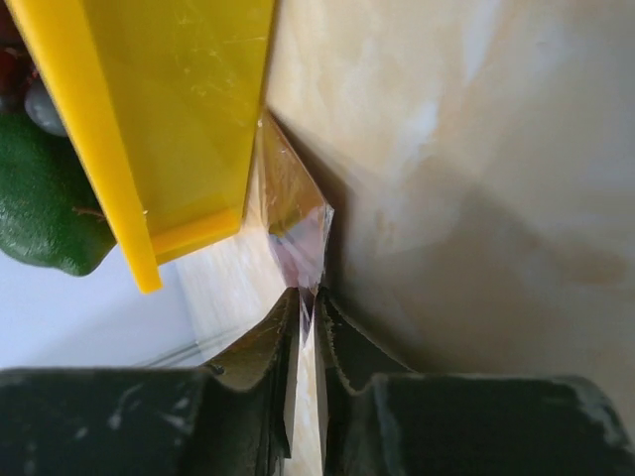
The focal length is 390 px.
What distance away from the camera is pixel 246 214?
211 mm

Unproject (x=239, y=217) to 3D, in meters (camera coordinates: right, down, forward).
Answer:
(-0.040, -0.012, 0.201)

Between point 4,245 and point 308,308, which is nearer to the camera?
point 308,308

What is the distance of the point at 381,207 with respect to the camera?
100mm

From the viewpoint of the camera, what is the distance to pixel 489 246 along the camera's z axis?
73mm

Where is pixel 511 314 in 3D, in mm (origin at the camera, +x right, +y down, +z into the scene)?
(37, 14, 74)

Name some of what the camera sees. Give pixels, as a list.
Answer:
- clear wrapper (298,223)

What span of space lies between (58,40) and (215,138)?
65 mm

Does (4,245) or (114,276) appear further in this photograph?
(114,276)

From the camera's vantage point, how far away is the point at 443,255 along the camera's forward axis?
0.085m

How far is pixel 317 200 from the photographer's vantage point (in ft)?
0.381

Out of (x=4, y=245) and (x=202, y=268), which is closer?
(x=4, y=245)

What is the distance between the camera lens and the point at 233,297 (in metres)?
0.331

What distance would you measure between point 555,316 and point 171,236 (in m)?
0.150

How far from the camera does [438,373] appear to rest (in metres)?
0.101

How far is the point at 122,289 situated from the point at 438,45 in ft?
2.613

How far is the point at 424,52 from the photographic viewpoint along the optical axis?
0.235 ft

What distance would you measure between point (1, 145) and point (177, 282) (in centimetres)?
69.4
